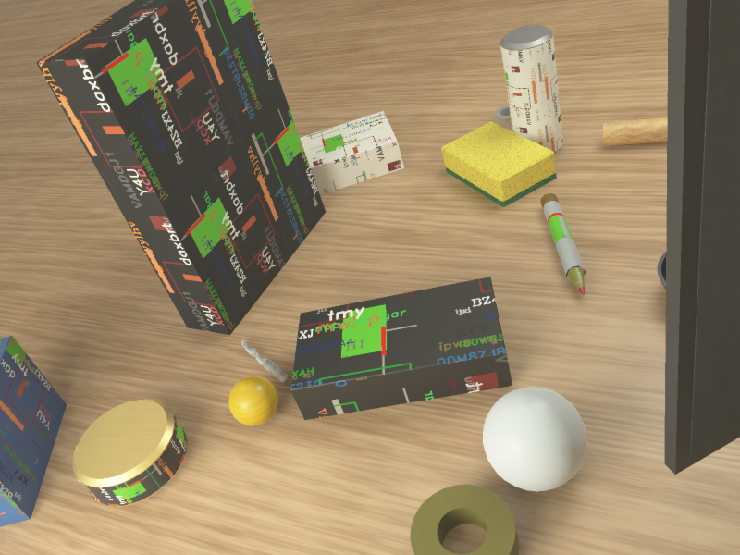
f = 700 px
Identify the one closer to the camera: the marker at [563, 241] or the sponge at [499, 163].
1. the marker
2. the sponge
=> 1
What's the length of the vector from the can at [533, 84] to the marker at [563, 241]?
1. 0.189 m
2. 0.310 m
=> 1
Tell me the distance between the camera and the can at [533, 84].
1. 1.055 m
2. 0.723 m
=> 2
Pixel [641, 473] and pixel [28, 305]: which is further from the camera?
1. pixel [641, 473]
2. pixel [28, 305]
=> 2
